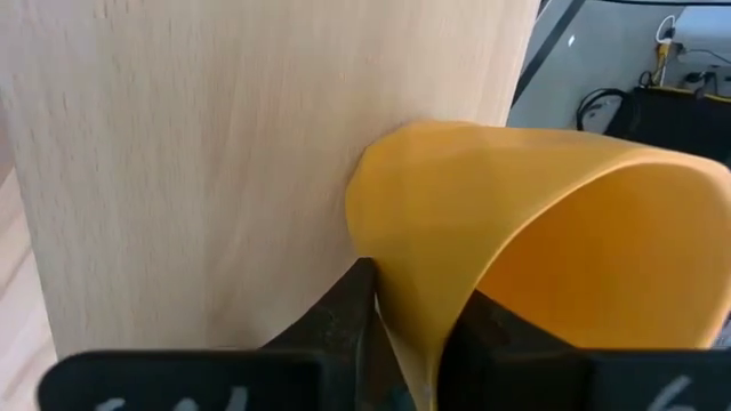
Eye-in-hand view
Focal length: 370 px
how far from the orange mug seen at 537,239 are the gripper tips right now About 6.4cm straight-line.
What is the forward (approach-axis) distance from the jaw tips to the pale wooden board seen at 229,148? Close to 3.2cm.
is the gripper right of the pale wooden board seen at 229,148 yes
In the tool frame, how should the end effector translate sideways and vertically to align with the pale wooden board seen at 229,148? Go 5.7cm to the left and 3.0cm up.
